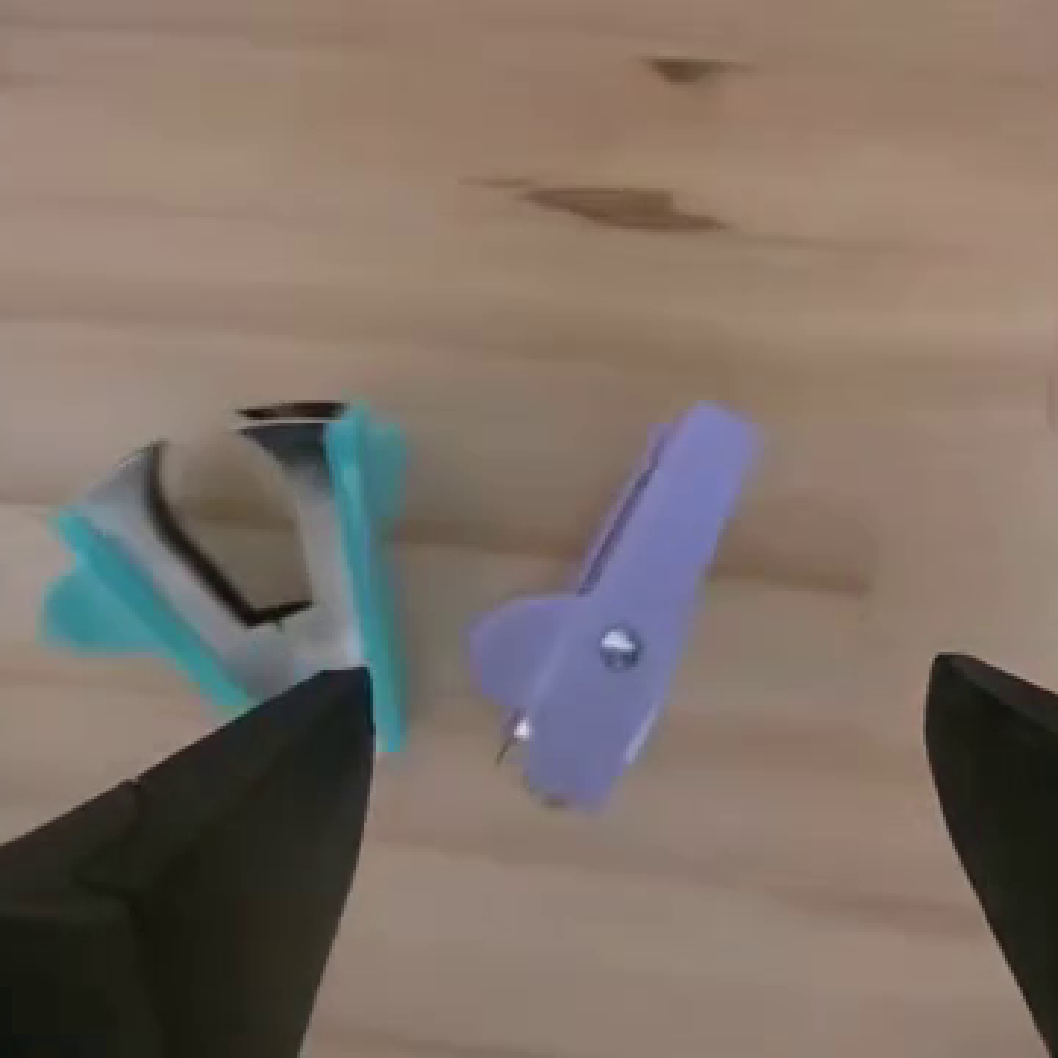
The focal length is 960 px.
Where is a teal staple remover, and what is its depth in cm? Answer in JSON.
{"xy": [148, 601], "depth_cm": 13.0}
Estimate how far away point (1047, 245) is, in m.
0.131
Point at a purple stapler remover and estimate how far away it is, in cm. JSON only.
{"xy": [580, 648], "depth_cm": 10.9}
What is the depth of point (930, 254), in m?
0.132
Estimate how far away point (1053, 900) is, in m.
0.083
